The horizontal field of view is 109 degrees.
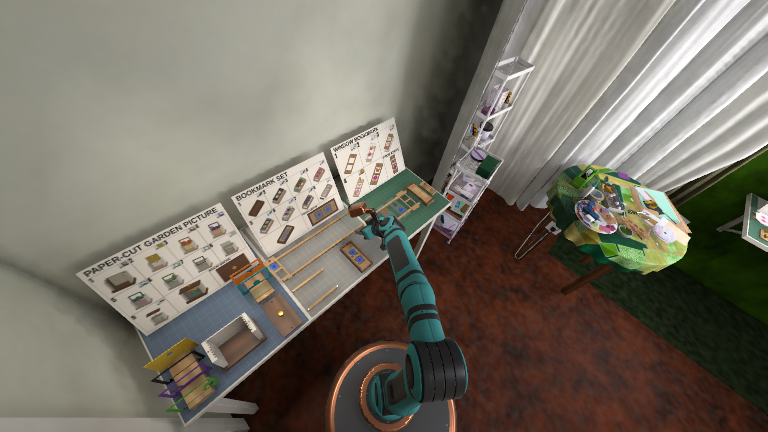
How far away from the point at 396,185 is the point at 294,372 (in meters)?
1.252

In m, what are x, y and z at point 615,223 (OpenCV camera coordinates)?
(1.388, 0.045, 1.647)

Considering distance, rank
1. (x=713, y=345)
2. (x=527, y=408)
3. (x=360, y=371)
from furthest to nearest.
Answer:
(x=713, y=345)
(x=527, y=408)
(x=360, y=371)

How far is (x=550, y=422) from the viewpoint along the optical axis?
5.372ft

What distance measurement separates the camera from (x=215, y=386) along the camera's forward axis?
0.893 meters

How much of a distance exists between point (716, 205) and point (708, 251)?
0.434 metres

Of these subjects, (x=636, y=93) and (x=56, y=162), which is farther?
(x=636, y=93)

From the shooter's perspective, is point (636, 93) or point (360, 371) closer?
point (360, 371)

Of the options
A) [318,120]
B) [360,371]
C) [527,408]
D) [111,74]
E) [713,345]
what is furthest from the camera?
[713,345]

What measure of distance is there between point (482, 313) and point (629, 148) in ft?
5.205

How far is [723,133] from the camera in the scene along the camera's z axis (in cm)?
170.6

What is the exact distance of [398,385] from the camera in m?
0.798

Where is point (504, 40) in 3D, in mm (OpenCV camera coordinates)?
(472, -688, 1077)

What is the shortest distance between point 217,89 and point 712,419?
10.597 ft

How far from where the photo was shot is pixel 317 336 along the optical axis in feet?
5.758

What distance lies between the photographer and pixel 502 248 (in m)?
2.343

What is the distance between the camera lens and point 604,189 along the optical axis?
1845 millimetres

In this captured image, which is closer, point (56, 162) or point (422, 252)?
point (56, 162)

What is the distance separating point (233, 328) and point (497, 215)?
2.291m

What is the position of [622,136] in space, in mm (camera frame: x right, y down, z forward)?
(1700, -567, 1958)

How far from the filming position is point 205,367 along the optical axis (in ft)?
2.866

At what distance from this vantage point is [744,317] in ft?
7.341

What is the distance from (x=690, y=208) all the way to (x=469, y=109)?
2.164 m
